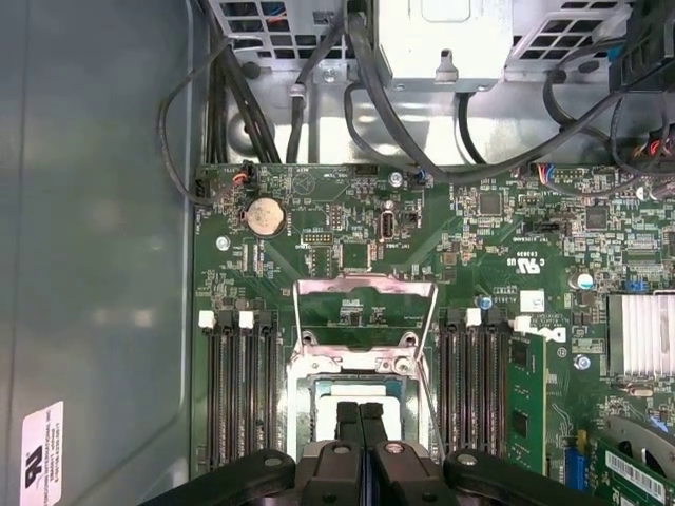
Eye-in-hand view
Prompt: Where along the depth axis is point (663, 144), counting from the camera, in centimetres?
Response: 21.9 centimetres

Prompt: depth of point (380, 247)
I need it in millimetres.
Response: 228 millimetres

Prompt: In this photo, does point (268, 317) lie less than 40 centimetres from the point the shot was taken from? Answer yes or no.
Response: yes

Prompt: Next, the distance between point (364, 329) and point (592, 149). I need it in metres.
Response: 0.168 metres

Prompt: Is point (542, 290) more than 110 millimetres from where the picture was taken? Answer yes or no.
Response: yes

